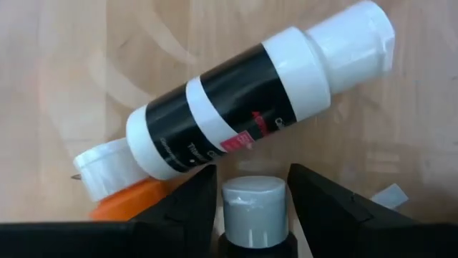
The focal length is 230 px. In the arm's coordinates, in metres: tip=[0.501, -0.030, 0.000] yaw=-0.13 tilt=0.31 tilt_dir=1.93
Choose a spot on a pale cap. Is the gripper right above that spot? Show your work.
Pale cap: at (250, 204)
Going straight down, the gripper lands at: (252, 172)
Gap right in the picture ≈ 0.001 m
Gap up in the picture ≈ -0.007 m
Picture right, in the arm's axes = (cos(yaw), sin(yaw)) = (cos(-0.13), sin(-0.13)) = (0.992, -0.130)
Picture up, in the arm's axes = (-sin(yaw), cos(yaw)) = (0.130, 0.992)
Move = gap right × picture right + gap up × picture up = 0.001 × (0.992, -0.130) + (-0.007) × (0.130, 0.992) = (0.000, -0.007) m
Target = tip + move = (0.501, -0.030) + (0.000, -0.007) = (0.501, -0.037) m
Length of the move = √(0.000² + (-0.007)²) = 0.007 m
Lined up (within 0.02 m)? 0.007 < 0.02, so yes
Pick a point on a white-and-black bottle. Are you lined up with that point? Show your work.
White-and-black bottle: at (236, 107)
Going straight down, the gripper lands at: (252, 172)
Gap right in the picture ≈ -0.003 m
Gap up in the picture ≈ 0.029 m
Picture right, in the arm's axes = (cos(yaw), sin(yaw)) = (cos(-0.13), sin(-0.13)) = (0.992, -0.130)
Picture up, in the arm's axes = (-sin(yaw), cos(yaw)) = (0.130, 0.992)
Move = gap right × picture right + gap up × picture up = -0.003 × (0.992, -0.130) + 0.029 × (0.130, 0.992) = (0.001, 0.029) m
Target = tip + move = (0.501, -0.030) + (0.001, 0.029) = (0.502, -0.001) m
Length of the move = √(0.001² + 0.029²) = 0.029 m
Lined up (within 0.02 m)? 0.029 ≥ 0.02, so no
